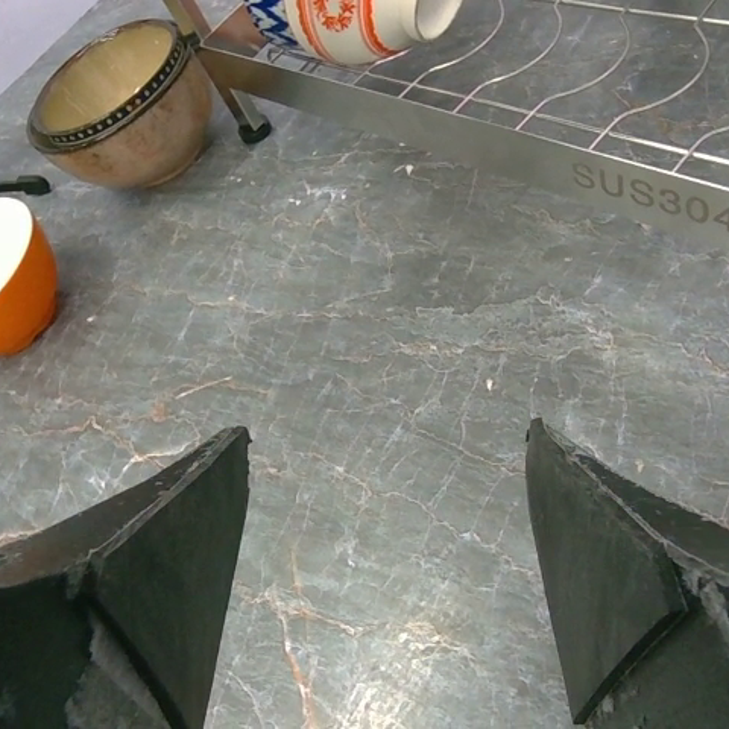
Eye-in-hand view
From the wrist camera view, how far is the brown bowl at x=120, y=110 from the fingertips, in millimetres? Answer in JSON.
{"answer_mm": 346}
